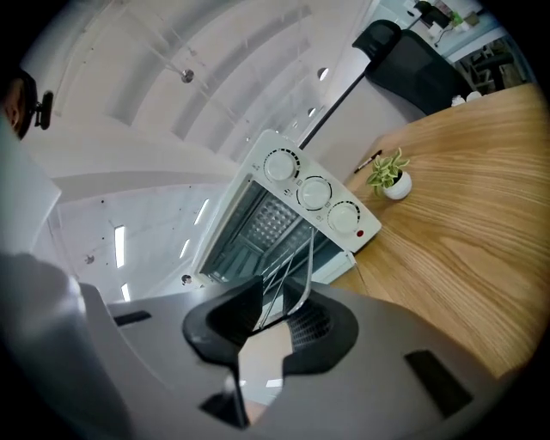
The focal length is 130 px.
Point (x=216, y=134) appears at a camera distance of 3301 mm.
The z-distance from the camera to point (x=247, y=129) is 4058 mm.
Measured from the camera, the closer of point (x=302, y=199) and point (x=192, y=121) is point (x=302, y=199).
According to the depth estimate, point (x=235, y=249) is 478 mm from the camera.
